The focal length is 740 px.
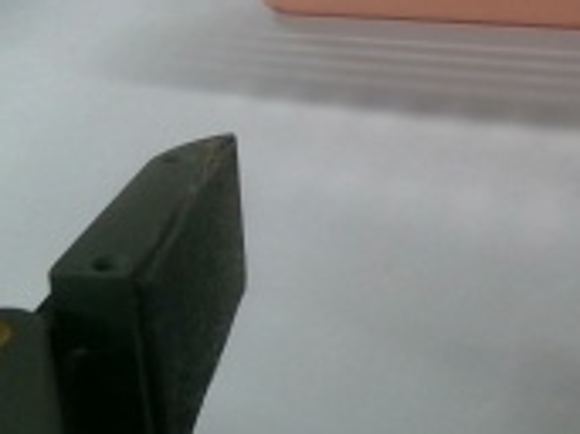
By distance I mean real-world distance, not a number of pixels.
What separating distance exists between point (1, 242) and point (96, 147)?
0.107 ft

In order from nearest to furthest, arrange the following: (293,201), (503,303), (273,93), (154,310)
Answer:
(154,310) < (503,303) < (293,201) < (273,93)

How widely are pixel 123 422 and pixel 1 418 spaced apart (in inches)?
0.61

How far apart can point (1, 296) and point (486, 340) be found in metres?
0.11

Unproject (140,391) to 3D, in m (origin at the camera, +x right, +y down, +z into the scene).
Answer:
(-0.014, 0.016, 0.075)

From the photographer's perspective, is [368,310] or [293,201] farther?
[293,201]

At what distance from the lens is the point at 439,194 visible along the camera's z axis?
156 mm

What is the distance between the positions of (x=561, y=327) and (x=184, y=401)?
0.248ft

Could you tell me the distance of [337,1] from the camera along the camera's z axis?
0.20 m

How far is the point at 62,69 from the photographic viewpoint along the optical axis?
234 mm

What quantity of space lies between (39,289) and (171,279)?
112mm

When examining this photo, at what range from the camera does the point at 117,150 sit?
20.2 centimetres

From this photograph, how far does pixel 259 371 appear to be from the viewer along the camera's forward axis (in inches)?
5.80

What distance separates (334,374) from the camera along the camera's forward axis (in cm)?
14.1

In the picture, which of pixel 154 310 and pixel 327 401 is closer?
pixel 154 310

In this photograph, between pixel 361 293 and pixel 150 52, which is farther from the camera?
pixel 150 52

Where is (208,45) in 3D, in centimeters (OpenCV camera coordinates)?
(-2.3, -5.0, 21.7)

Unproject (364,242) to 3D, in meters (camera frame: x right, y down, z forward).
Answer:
(0.016, 0.005, 0.156)

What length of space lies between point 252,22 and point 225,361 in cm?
10.8

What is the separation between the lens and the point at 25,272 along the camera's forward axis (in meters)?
0.19

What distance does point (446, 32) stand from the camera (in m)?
0.19

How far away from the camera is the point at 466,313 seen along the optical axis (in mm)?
138

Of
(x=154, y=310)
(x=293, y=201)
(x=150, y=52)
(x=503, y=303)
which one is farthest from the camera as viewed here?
(x=150, y=52)
